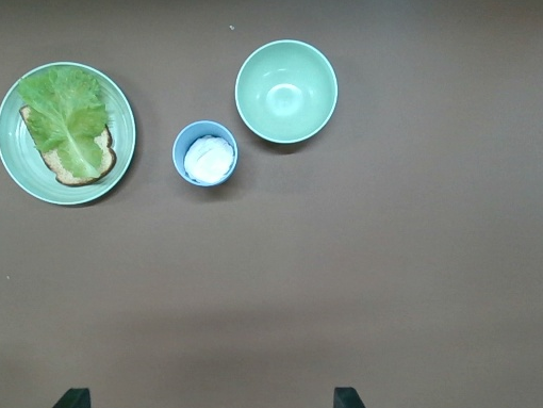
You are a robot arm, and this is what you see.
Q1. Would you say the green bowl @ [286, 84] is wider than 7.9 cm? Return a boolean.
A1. True

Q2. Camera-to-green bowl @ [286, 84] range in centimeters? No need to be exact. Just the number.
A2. 58

